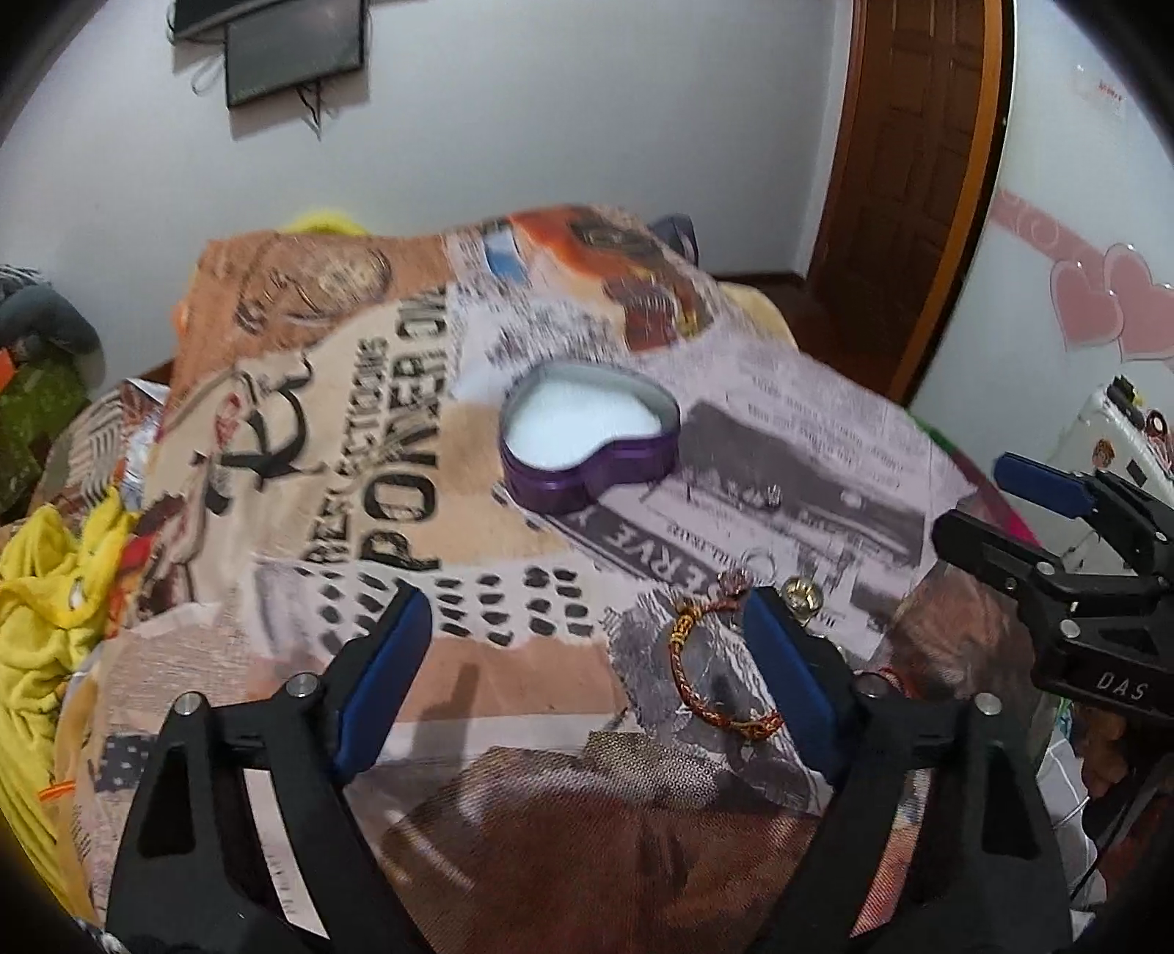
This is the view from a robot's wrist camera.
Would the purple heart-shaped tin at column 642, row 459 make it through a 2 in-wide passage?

no

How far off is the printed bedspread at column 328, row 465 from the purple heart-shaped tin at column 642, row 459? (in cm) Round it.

18 cm

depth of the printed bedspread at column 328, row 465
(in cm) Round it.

24 cm

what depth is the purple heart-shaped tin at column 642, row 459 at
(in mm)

239 mm

